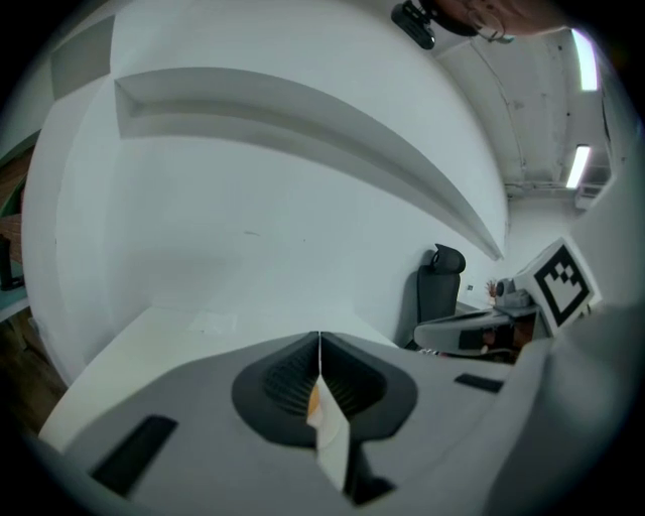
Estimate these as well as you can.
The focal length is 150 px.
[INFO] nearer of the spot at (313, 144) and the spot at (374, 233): spot at (313, 144)
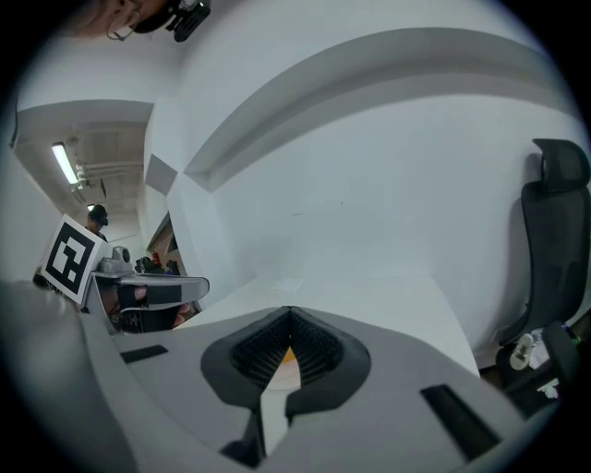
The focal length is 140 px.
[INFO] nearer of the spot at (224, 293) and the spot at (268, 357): spot at (268, 357)
